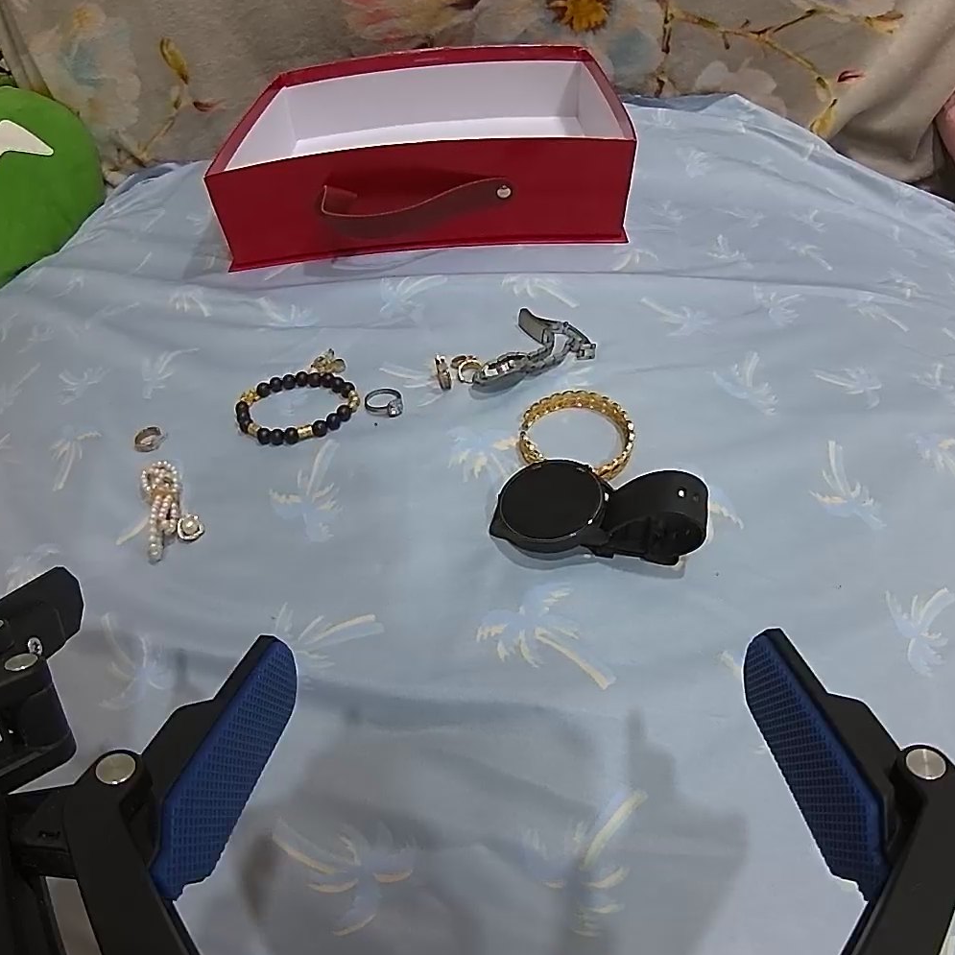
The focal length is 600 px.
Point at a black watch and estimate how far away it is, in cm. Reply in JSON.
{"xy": [553, 506], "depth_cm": 24.7}
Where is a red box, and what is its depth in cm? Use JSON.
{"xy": [489, 142], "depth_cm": 36.6}
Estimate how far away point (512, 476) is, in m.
0.28
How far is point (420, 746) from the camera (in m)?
0.20
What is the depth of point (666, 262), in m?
0.42
